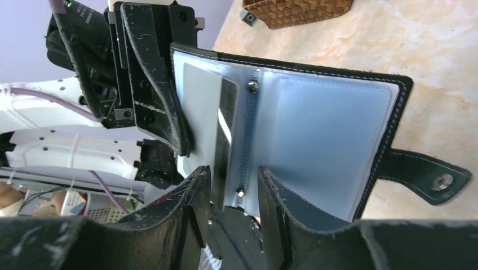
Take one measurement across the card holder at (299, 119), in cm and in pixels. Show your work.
Real span ≈ 11.4 cm
Edges: (190, 126), (387, 154)
Span in the image = √((387 − 190)² + (154 − 126)²) = 199 px
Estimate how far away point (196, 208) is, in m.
0.096
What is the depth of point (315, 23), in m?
0.407
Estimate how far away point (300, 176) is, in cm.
13.2
